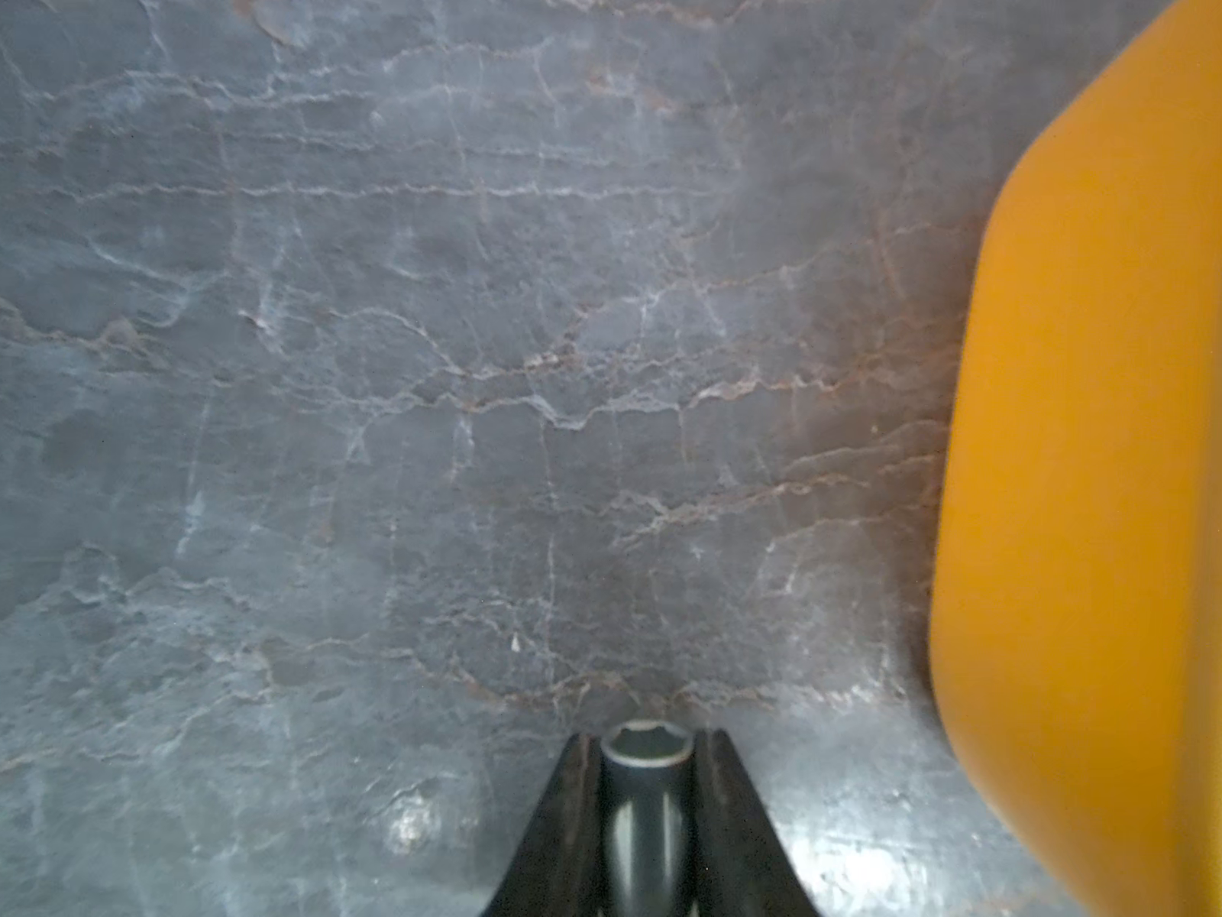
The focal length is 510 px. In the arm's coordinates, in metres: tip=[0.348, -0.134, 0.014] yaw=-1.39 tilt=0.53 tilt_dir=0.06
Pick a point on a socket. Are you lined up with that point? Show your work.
Socket: pixel (644, 792)
Spot straight below the gripper: (645, 755)
Offset right in the picture ≈ -0.001 m
Offset up in the picture ≈ 0.003 m
Picture right, in the arm's axes = (cos(yaw), sin(yaw)) = (cos(-1.39), sin(-1.39)) = (0.180, -0.984)
Picture up, in the arm's axes = (-sin(yaw), cos(yaw)) = (0.984, 0.180)
Move = offset right × picture right + offset up × picture up = -0.001 × (0.180, -0.984) + 0.003 × (0.984, 0.180) = (0.003, 0.002) m
Target = tip + move = (0.348, -0.134) + (0.003, 0.002) = (0.351, -0.132) m
Length of the move = √(0.003² + 0.002²) = 0.004 m
Lined up (within 0.02 m)? 0.004 < 0.02, so yes
